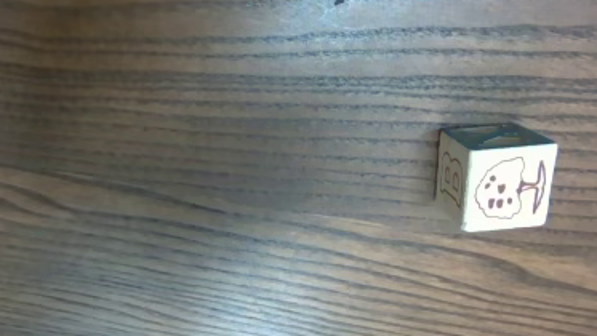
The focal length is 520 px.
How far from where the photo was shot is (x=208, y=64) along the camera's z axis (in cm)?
18.9

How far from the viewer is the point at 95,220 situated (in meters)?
0.20

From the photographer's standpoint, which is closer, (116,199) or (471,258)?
(116,199)

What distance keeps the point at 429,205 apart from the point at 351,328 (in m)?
0.07

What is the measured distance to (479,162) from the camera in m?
0.18

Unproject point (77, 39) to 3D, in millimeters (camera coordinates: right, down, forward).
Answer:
(-78, -45, 181)

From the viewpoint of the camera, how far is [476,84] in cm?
20.4

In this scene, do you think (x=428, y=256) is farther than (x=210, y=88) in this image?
Yes

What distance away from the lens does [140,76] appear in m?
0.19

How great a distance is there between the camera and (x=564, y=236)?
229mm

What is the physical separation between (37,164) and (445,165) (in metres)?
0.16

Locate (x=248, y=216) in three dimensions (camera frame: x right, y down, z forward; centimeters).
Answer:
(-2.0, 2.0, 21.0)

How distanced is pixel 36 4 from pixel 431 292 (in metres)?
0.19

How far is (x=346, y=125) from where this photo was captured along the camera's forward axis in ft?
0.67

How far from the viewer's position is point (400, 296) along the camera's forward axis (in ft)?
0.75

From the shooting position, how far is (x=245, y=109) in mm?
196

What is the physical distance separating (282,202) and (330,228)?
2.3 cm

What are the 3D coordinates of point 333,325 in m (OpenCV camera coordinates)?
(0.016, 0.071, 0.231)

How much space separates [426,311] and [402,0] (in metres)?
0.13

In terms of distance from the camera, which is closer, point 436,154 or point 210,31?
point 210,31

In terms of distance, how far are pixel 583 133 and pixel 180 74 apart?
0.517 ft
